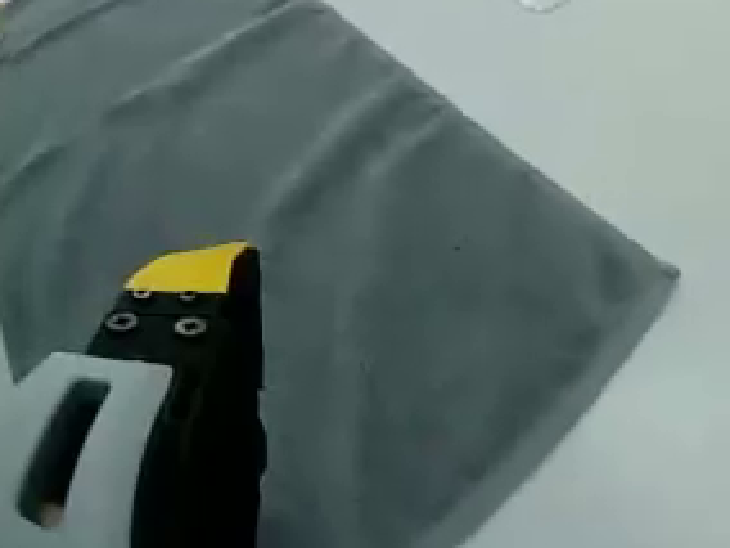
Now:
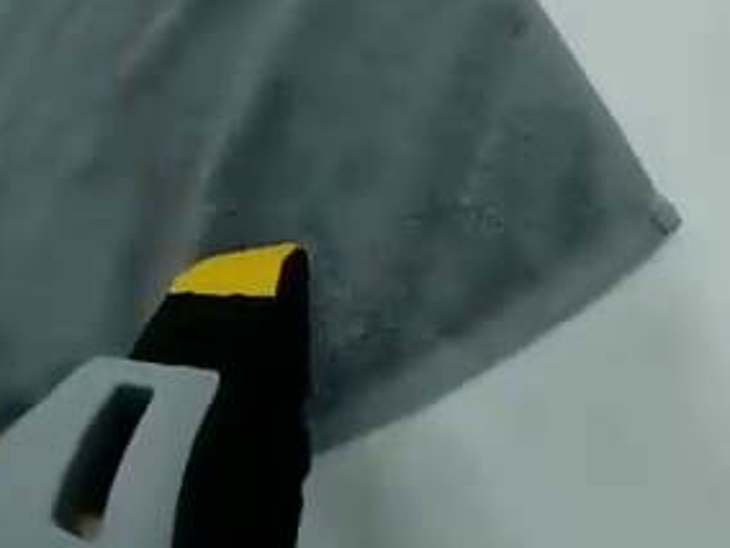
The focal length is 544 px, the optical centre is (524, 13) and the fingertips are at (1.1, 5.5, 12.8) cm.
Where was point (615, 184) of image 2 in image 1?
[629, 261]
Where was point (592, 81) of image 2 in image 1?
[590, 206]
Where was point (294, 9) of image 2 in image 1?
[374, 212]
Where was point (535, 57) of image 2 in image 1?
[549, 203]
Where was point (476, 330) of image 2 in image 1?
[561, 399]
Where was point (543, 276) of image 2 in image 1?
[604, 333]
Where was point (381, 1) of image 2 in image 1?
[434, 194]
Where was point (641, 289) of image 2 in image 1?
[666, 326]
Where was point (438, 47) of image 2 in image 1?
[483, 213]
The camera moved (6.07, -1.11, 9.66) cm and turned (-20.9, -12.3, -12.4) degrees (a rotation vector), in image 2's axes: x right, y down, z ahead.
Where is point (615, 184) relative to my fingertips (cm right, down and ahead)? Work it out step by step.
Match in image 1: (629, 261)
Lens distortion: too large to triangulate
Depth by eye: about 16.5 cm
Right of the camera: about 2.9 cm
Down from the camera: about 5.4 cm
From the fingertips = (right, down, depth) - fingertips = (2.9, 5.4, 16.5) - (1.1, 5.5, 12.8) = (1.8, -0.1, 3.7) cm
If I closed now, would that point be between the fingertips? no
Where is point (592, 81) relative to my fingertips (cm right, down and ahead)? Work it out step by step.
Match in image 1: (590, 206)
Lens distortion: small
Without the rotation = (590, 206) rotated by (20.9, 12.3, 12.4) degrees = (684, 26)
Shift in x = 684 - 592 = 92 px
Pixels from centre = 684 - 524 = 160 px
Depth = (focal length * move right - pixels from centre * move ahead) / shift = (544 * 6.07 - 160 * 9.66) / 92 = (3302.08 - 1545.6) / 92 = 1756.48 / 92 = 19.1 cm
Right of the camera = (x - centre x) * depth / focal length = (592 - 524) * 19.1 / 544 = 2.4 cm
Down from the camera = (y - centre y) * depth / focal length = (81 - 13) * 19.1 / 544 = 2.4 cm
From the fingertips = (right, down, depth) - fingertips = (2.4, 2.4, 19.1) - (1.1, 5.5, 12.8) = (1.3, -3.1, 6.3) cm
If I closed now, would that point be between the fingertips? no
